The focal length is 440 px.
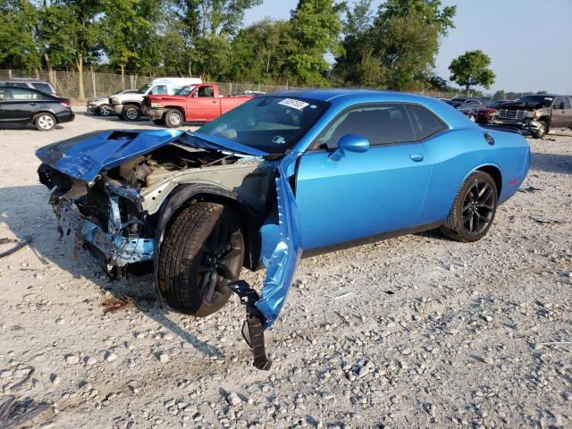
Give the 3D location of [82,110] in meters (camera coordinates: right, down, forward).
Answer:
(-11.73, -6.00, 25.33)

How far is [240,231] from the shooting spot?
3211 mm

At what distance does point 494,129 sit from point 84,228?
4.56 metres

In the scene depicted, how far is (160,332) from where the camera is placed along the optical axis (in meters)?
2.96

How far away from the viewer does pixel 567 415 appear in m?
2.34

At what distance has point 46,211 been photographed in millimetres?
5234

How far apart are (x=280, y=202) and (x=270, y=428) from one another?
1.32 m

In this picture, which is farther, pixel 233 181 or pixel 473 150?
pixel 473 150

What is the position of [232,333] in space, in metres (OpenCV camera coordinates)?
(-0.36, 0.81, 2.99)

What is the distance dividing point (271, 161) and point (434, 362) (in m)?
1.77

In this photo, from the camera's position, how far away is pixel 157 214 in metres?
2.94

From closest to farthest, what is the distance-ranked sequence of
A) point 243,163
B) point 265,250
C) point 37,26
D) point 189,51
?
point 265,250
point 243,163
point 37,26
point 189,51

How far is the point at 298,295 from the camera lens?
3.55 m

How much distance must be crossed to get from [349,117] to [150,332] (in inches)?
89.8

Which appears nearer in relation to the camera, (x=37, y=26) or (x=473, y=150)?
(x=473, y=150)

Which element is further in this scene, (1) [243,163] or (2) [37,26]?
(2) [37,26]

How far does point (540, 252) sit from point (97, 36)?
3282 centimetres

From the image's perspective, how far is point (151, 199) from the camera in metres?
2.75

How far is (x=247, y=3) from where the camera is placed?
134 feet

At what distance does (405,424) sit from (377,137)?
236 centimetres

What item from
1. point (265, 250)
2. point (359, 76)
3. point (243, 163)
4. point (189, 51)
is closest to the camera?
point (265, 250)

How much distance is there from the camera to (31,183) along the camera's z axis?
21.5 ft

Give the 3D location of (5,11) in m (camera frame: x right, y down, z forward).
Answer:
(-18.76, -13.61, 29.41)
